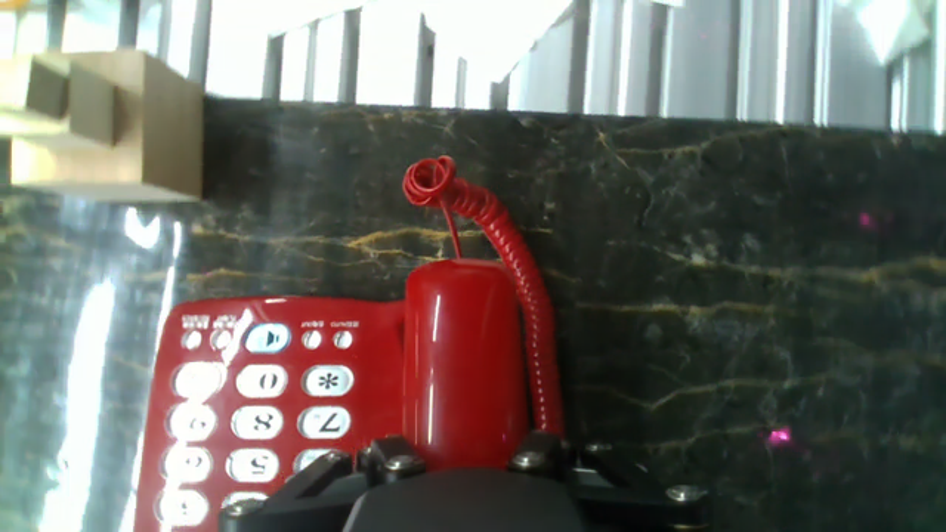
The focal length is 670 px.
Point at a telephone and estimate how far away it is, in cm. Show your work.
Pixel: (297, 377)
Edges: (154, 380), (547, 295)
Size in the image = √((547 − 154)² + (380 − 295)²) = 402 px
Physical size ≈ 18.4 cm
Distance = focal length × physical size / size in the image = 670 × 18.4 / 402 = 30.7 cm
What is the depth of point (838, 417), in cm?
32.8
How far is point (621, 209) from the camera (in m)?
0.34
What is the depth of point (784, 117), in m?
0.34
